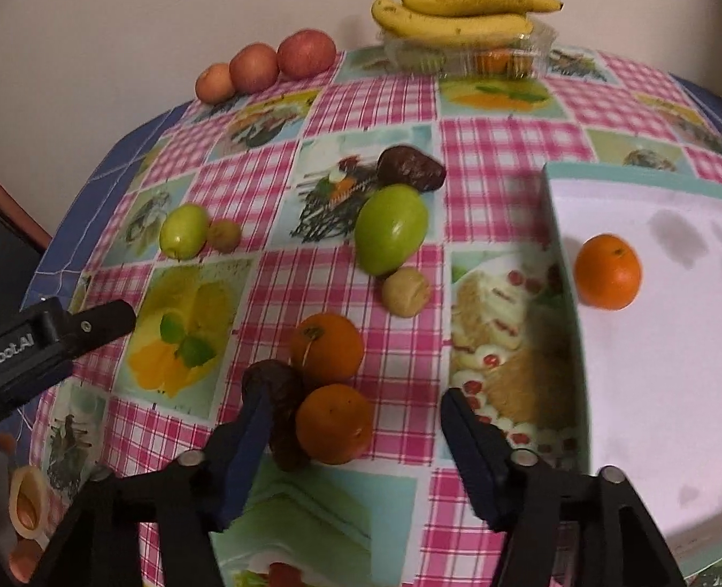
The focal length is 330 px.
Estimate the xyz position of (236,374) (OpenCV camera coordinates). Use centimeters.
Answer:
(-7.3, 4.7, 17.8)

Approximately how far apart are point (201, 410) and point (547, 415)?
0.619 feet

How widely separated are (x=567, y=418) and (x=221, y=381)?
7.40 inches

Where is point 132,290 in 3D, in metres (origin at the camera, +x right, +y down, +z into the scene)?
(-0.207, -0.005, 0.246)

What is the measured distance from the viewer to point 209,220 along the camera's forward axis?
0.239 m

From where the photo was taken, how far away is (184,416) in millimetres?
172

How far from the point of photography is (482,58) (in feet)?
0.813

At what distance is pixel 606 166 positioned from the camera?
150mm

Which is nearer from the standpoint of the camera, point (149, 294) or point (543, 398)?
point (543, 398)

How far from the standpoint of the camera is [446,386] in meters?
0.148

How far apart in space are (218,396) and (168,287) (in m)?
0.113

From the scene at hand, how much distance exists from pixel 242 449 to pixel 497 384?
0.381ft

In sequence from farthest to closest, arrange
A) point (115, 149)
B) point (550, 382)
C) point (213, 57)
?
point (115, 149), point (213, 57), point (550, 382)

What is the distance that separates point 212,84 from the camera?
0.369 metres

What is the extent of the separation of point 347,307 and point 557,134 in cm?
20.9

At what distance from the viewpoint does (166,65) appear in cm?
40.9

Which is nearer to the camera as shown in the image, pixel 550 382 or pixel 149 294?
pixel 550 382

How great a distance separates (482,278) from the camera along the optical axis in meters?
0.169

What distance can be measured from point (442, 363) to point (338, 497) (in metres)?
0.083

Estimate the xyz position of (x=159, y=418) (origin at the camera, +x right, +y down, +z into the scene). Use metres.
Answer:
(-0.133, 0.081, 0.176)

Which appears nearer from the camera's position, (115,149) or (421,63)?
(421,63)

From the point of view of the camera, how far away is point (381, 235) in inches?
6.47

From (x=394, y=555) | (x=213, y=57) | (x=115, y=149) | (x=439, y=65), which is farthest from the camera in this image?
(x=115, y=149)
